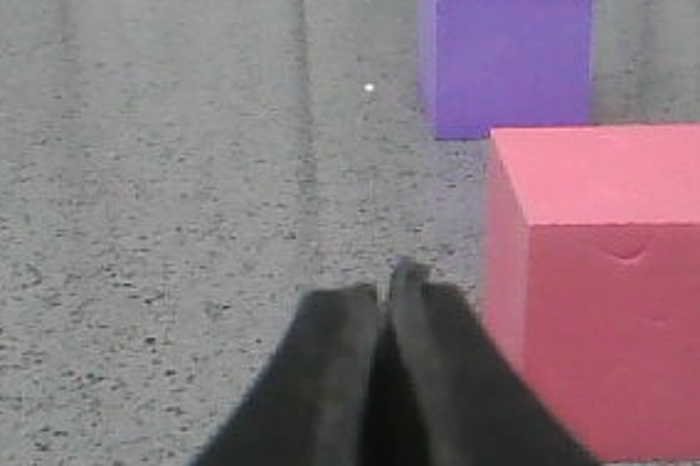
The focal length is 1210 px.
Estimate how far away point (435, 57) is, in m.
0.47
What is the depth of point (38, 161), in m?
0.46
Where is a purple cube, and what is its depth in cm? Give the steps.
Position in the image: (506, 23)
Opposite edges: (420, 48), (590, 48)
Span in pixels = 590 - 420 = 170 px
Real span: about 6.6 cm
Distance from the camera = focal length * real span / span in pixels = 1210 * 6.6 / 170 = 47.0 cm
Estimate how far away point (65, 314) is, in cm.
34.6
